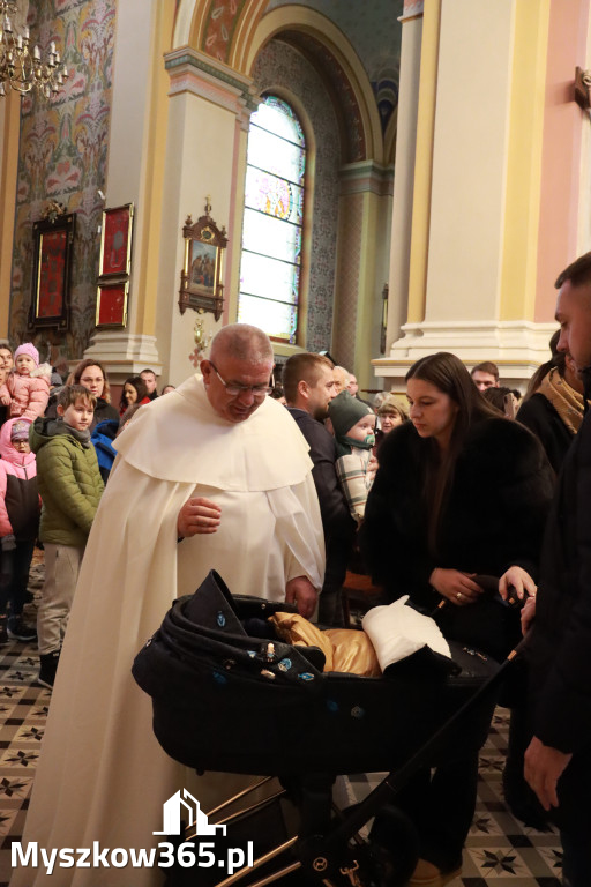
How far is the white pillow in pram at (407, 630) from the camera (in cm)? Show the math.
Opposite edges: (362, 618), (450, 658)
True size ≈ 23.4 cm
Apparent size = √((450 - 362)² + (658 - 618)²) = 97 px
Focal length ≈ 770 px
Depth = focal length × true size / apparent size = 770 × 23.4 / 97 = 185.8 cm
